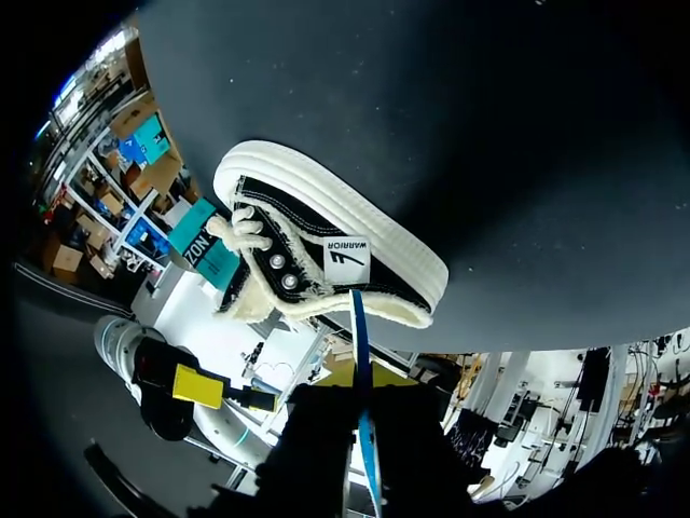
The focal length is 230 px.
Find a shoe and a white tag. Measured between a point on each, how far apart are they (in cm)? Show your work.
Shoe: at (309, 242), depth ≈ 15.7 cm
White tag: at (346, 254), depth ≈ 15.4 cm
Offset in the image plane ≈ 2.8 cm
Depth offset = 15.7 - 15.4 = 0.3 cm
Total distance = √(offset in the image plane² + depth offset²) = √(2.8² + 0.3²) = 2.8 cm
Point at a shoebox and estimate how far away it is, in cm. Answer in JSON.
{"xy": [202, 248], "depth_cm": 42.4}
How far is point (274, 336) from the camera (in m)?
2.858
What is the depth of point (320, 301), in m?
0.145
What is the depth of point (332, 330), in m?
1.430
